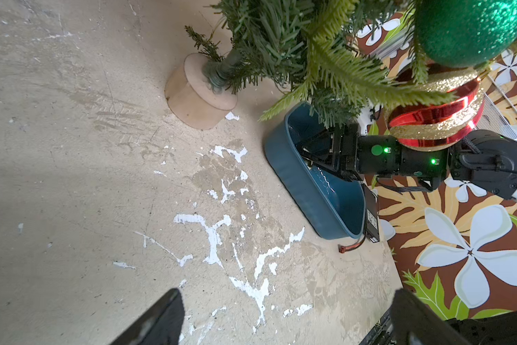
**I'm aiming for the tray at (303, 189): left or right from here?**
For the tray at (303, 189), it's right.

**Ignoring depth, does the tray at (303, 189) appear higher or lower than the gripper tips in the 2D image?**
The tray at (303, 189) is higher in the 2D image.

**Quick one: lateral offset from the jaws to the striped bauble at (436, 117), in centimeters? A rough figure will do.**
12 cm right or so.

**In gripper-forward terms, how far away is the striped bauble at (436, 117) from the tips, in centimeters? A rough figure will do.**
Still 12 cm.

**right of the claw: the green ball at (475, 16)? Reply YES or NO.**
YES

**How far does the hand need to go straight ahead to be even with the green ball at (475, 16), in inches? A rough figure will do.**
3 in.

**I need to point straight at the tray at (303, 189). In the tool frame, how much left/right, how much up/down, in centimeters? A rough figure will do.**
It's 2 cm right and 11 cm down in the gripper's frame.

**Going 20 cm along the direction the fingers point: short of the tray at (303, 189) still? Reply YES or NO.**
YES

